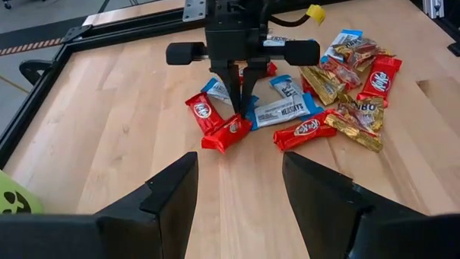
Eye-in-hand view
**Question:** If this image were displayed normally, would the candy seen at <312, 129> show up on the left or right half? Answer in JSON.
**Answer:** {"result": "right"}

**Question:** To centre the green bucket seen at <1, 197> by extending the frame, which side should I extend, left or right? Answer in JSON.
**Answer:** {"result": "left"}

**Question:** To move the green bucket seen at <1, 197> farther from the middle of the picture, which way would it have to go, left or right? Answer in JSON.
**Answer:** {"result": "left"}

